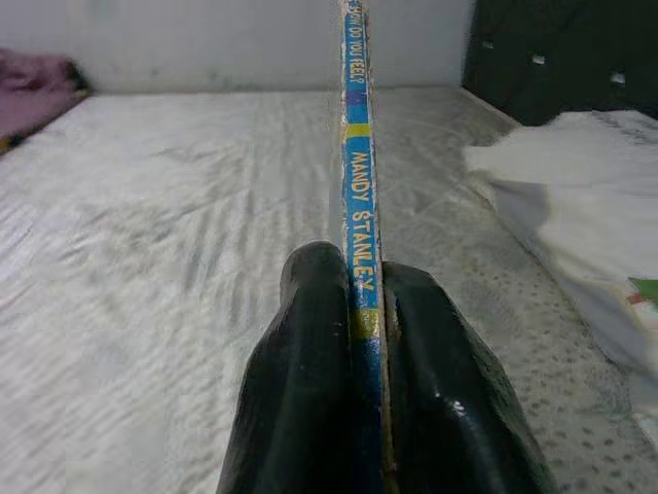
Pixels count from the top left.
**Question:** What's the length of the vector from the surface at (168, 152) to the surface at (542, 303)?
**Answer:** 81.1 centimetres

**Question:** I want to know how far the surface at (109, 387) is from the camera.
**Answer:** 42.2 centimetres

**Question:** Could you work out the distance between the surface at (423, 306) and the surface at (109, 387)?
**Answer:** 44.4 centimetres

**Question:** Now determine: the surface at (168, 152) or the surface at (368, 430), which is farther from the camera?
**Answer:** The surface at (168, 152)

